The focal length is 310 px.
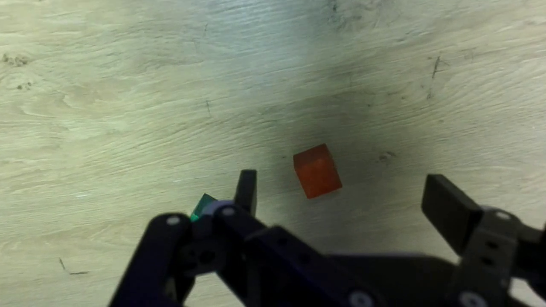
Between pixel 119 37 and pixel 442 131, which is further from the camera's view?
pixel 442 131

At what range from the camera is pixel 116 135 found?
1.151 ft

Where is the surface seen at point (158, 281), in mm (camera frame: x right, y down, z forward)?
(-31, 33, 82)

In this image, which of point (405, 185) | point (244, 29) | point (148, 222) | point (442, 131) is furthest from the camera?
point (148, 222)

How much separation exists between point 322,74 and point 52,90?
0.289 m

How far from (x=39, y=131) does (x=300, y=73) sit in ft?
0.977

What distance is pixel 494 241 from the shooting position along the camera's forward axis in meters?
0.093

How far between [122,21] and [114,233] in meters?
0.251

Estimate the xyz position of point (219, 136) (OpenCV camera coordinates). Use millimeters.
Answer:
(-62, -21, 347)

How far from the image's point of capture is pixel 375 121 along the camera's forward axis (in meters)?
0.339

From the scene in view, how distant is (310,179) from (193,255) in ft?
0.713

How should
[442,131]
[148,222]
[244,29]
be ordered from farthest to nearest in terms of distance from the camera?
1. [148,222]
2. [442,131]
3. [244,29]

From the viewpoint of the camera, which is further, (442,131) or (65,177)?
(65,177)

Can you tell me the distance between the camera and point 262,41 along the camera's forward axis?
315 mm

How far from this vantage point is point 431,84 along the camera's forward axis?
324 millimetres

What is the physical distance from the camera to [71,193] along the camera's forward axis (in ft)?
1.234

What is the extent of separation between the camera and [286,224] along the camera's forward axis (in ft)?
1.254

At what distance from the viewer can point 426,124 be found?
0.338 m

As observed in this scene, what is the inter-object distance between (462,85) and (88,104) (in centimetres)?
39.7

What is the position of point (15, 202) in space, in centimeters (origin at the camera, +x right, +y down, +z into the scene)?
(-31.8, 5.9, 38.3)

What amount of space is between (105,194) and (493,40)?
453 mm

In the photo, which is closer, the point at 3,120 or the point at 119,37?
the point at 119,37

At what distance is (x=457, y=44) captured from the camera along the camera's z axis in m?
0.311
